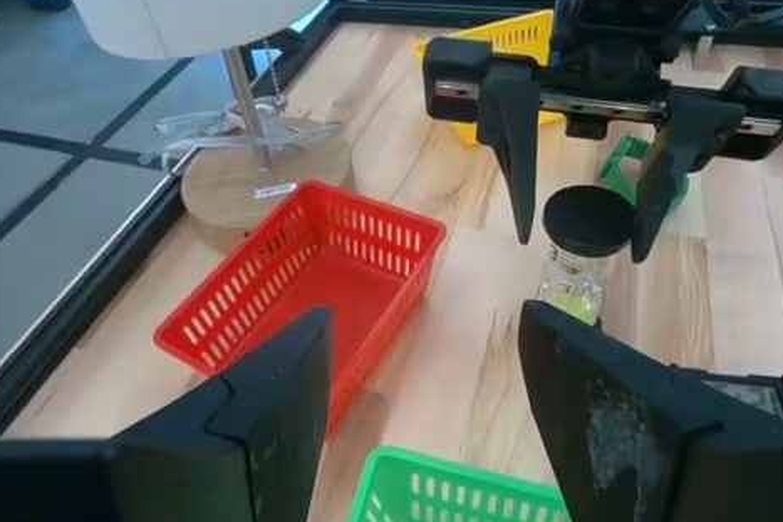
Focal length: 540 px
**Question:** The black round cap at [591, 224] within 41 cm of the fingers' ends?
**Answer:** yes

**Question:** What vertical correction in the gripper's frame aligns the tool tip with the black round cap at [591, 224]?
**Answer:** 3.4 cm down

